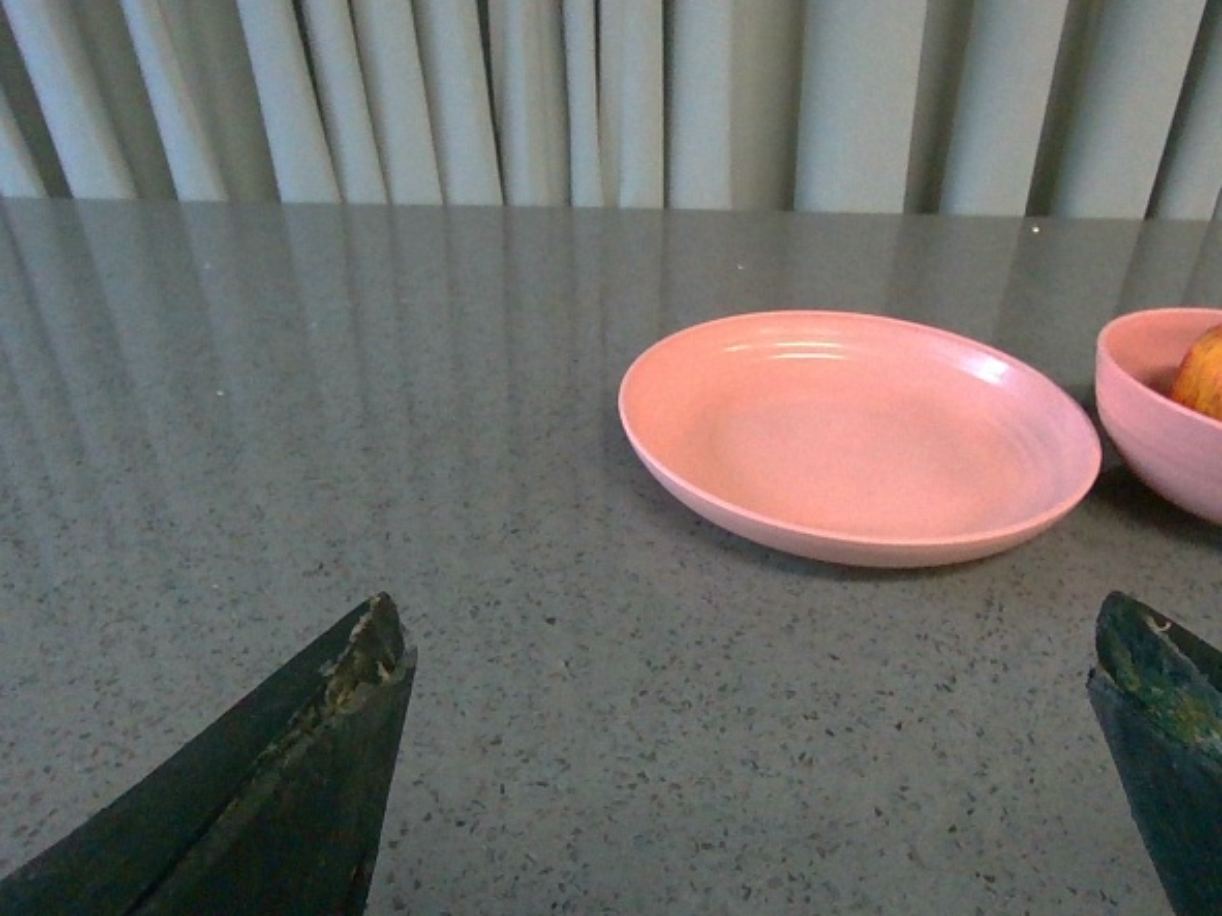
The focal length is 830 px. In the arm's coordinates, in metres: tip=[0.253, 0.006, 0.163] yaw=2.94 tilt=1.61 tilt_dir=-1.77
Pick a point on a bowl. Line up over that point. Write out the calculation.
Bowl: pixel (1212, 468)
Where the gripper would land: below the picture
Error right in the picture ~ 0.182 m
Error up in the picture ~ 0.162 m
Picture right, in the arm's axes = (cos(yaw), sin(yaw)) = (cos(2.94), sin(2.94)) = (-0.980, 0.200)
Picture up, in the arm's axes = (-sin(yaw), cos(yaw)) = (-0.200, -0.980)
Move = error right * picture right + error up * picture up = 0.182 * (-0.980, 0.200) + 0.162 * (-0.200, -0.980) = (-0.211, -0.122) m
New position = tip + move = (0.253, 0.006) + (-0.211, -0.122) = (0.042, -0.116) m
Length of the move = sqrt((-0.211)**2 + (-0.122)**2) = 0.244 m
Already lined up (within 0.02 m)? 0.244 >= 0.02, so no
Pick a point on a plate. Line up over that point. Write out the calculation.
Plate: pixel (859, 431)
Where the gripper would land: below the picture
Error right in the picture ~ 0.083 m
Error up in the picture ~ 0.248 m
Picture right, in the arm's axes = (cos(yaw), sin(yaw)) = (cos(2.94), sin(2.94)) = (-0.980, 0.200)
Picture up, in the arm's axes = (-sin(yaw), cos(yaw)) = (-0.200, -0.980)
Move = error right * picture right + error up * picture up = 0.083 * (-0.980, 0.200) + 0.248 * (-0.200, -0.980) = (-0.131, -0.226) m
New position = tip + move = (0.253, 0.006) + (-0.131, -0.226) = (0.122, -0.220) m
Length of the move = sqrt((-0.131)**2 + (-0.226)**2) = 0.261 m
Already lined up (within 0.02 m)? 0.261 >= 0.02, so no
